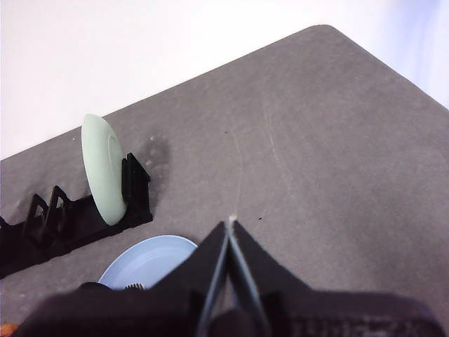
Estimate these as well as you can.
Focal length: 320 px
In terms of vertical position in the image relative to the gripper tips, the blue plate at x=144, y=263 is further down.
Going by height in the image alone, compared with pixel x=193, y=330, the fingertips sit higher.
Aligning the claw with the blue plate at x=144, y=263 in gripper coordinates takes 5.5in to the left and 10.4in down.
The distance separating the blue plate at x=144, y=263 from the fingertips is 17.1in.
